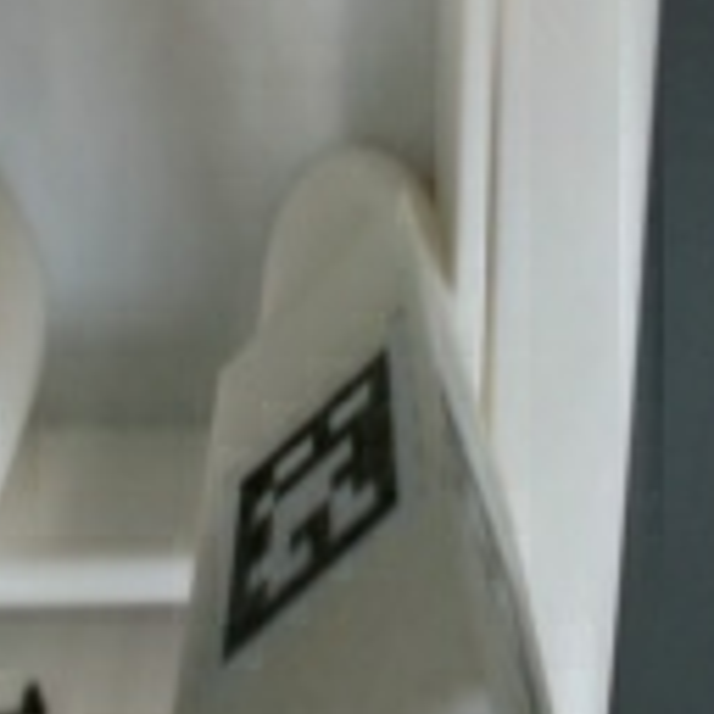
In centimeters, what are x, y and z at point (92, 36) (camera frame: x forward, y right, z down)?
(13.7, -4.1, -2.8)

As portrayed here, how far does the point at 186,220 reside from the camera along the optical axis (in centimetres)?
14.5

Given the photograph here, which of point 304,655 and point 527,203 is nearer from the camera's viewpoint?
point 304,655

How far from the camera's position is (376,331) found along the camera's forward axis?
0.10m

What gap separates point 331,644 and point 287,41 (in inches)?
3.02

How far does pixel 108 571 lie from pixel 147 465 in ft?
0.05

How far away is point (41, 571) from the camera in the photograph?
0.432 feet

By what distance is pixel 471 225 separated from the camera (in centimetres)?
12.0

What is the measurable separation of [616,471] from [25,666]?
0.10 m

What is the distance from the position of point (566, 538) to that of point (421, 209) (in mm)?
36

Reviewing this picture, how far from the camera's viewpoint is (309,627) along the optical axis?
0.08 meters

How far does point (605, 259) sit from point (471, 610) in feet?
0.20

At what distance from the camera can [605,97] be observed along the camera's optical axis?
0.12 m

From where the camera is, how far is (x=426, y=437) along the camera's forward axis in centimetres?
8.4

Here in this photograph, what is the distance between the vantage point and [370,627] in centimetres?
7.4

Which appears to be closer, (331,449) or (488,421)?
(331,449)

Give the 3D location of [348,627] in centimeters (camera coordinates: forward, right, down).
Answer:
(7.5, -0.1, 1.3)

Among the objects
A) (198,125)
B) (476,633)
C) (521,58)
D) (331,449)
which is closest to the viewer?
(476,633)

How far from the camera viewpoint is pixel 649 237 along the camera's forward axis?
0.501ft

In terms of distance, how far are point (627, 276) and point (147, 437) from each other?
8.0 centimetres

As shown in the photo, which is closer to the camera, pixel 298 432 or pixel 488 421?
pixel 298 432

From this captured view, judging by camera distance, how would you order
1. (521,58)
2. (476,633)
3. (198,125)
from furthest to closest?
(198,125)
(521,58)
(476,633)

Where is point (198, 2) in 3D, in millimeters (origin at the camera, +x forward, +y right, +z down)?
(137, -25, -31)
